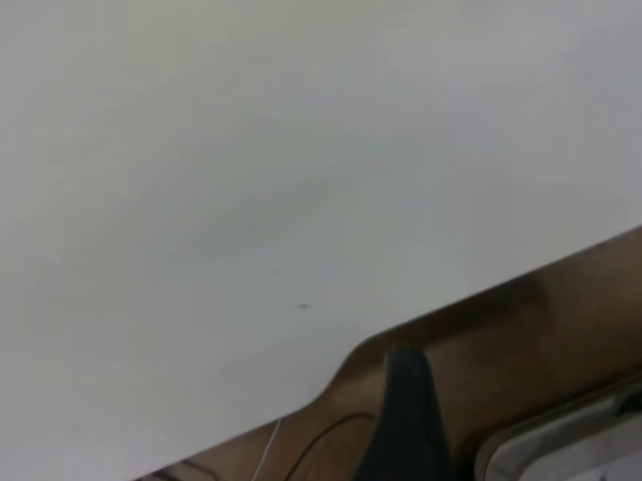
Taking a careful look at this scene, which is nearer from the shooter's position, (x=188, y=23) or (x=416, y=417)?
(x=416, y=417)

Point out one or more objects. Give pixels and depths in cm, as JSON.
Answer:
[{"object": "table", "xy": [252, 200], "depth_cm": 41.0}]

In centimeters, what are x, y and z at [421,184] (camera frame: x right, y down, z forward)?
(6.2, -4.1, 40.3)

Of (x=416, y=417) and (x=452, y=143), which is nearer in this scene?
(x=416, y=417)

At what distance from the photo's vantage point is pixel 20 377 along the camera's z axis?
1.259ft

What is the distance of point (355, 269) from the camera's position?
15.44 inches

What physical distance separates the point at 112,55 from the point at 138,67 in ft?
0.07

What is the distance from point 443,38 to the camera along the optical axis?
0.43m

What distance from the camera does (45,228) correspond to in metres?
0.41

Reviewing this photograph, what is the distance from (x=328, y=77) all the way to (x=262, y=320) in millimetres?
173

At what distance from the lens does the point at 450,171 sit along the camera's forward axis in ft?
1.32

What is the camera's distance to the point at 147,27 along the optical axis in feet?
1.45

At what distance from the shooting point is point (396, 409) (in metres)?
0.10

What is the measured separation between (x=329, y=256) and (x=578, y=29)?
229mm

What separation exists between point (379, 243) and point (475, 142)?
93 mm

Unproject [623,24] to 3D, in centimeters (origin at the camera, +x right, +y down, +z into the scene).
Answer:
(20.1, -15.1, 42.0)

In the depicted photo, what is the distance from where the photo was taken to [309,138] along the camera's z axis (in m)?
0.42
